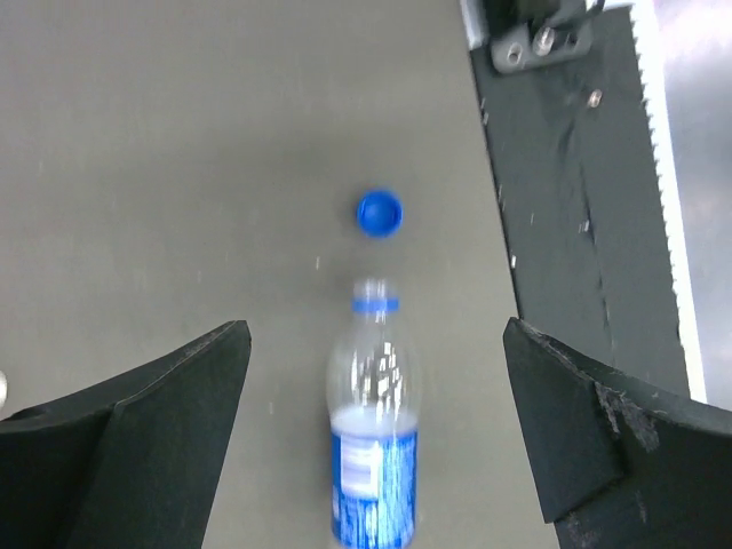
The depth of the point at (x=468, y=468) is 33.8cm.
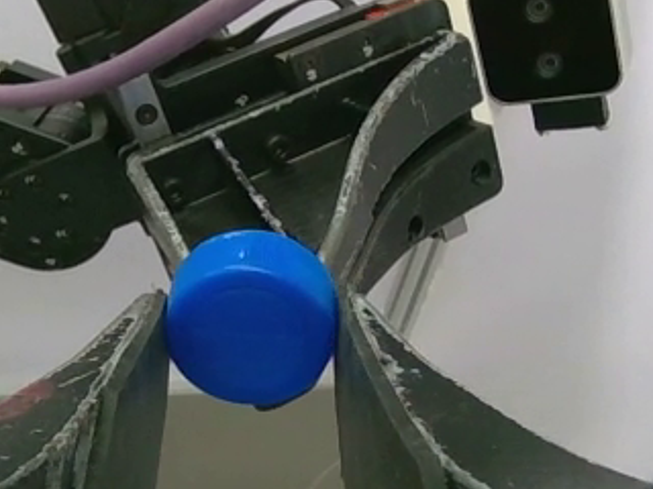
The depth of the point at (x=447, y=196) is 22.9cm.
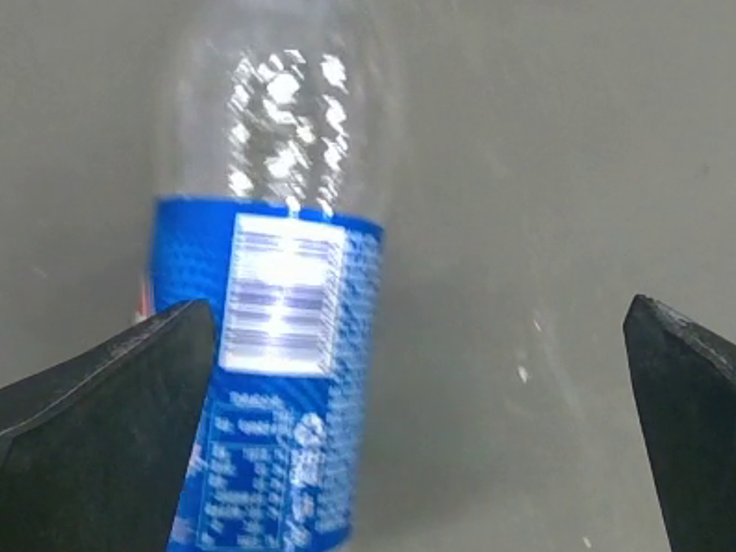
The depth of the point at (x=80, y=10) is 21.5cm.
